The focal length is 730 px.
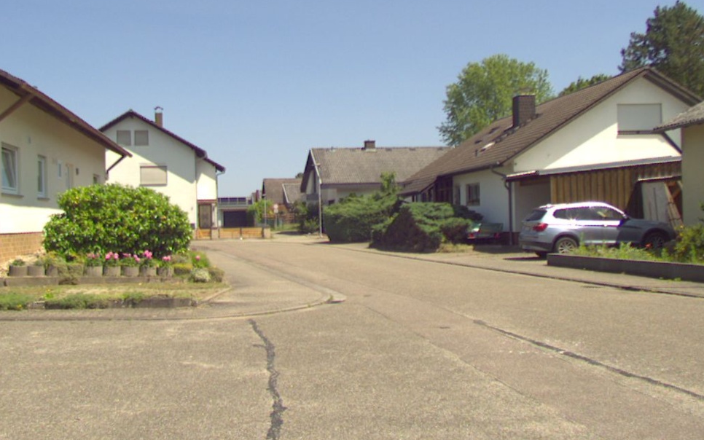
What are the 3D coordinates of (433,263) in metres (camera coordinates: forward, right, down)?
(24.70, 2.66, 1.40)

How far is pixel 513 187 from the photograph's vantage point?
29588 mm

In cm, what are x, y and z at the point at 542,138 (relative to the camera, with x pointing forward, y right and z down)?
(2907, 730, -306)

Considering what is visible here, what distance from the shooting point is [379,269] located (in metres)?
21.1

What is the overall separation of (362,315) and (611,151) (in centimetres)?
2166

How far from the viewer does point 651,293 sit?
14.2m

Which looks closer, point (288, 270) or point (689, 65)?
point (288, 270)

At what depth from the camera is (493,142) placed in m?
36.4

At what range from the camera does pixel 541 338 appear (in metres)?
9.24

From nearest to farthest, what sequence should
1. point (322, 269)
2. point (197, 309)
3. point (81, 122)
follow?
1. point (197, 309)
2. point (81, 122)
3. point (322, 269)

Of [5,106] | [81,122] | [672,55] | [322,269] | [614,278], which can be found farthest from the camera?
[672,55]

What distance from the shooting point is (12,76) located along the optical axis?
45.9ft

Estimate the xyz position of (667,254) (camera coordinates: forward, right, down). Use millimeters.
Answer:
(20617, 8428, 911)

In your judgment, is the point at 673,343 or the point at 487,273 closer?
the point at 673,343

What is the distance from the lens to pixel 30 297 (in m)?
12.2

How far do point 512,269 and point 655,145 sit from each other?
13.2 meters

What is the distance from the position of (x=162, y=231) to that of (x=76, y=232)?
189 cm

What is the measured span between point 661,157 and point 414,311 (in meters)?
21.9

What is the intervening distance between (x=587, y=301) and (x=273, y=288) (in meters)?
6.70

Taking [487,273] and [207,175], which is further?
[207,175]

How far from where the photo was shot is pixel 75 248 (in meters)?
15.6

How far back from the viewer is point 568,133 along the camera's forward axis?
29.8 metres

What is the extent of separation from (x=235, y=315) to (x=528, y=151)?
20.0 meters
